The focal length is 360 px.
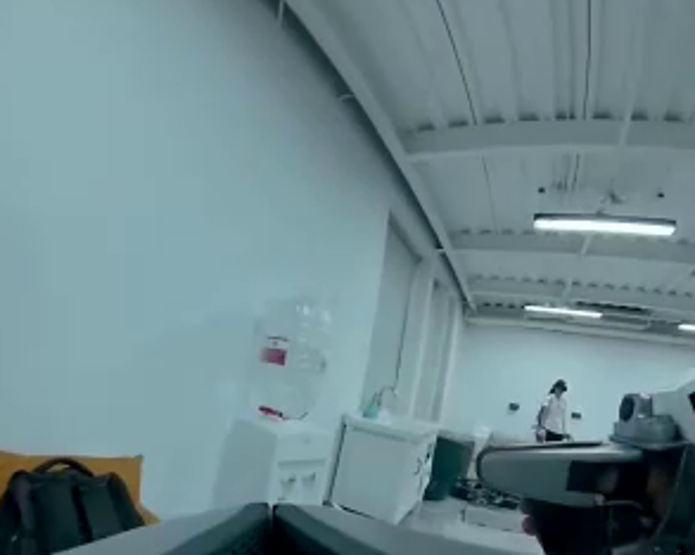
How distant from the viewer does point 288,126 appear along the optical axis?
1.711m

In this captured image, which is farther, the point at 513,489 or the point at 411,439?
the point at 411,439

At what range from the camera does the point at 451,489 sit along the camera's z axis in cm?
330.2

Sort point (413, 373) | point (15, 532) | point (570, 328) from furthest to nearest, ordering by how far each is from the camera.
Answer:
point (570, 328) → point (413, 373) → point (15, 532)

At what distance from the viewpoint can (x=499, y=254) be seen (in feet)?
14.863

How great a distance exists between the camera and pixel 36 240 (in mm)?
710

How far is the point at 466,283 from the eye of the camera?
16.987 ft

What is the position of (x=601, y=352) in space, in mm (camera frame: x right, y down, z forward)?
(3942, 1020, 5080)

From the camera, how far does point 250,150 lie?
1464 millimetres

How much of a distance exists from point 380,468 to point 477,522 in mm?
1370

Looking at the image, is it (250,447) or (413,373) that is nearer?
(250,447)

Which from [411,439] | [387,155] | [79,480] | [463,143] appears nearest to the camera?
[79,480]

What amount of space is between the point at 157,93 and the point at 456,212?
3288 mm

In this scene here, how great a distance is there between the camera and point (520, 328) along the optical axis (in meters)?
5.592

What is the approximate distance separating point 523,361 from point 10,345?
20.011 ft

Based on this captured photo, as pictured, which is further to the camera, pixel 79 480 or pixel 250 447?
pixel 250 447

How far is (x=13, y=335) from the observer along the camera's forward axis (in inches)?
25.20

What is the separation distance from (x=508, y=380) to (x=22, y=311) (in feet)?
19.722

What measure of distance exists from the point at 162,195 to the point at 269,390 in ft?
2.562

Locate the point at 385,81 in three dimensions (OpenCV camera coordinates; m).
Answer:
(0.273, -1.258, 2.246)

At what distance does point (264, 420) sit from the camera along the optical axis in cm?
119.1

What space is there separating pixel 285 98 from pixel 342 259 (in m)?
0.978

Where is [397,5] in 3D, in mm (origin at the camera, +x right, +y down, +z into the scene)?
(305, -1405, 1700)
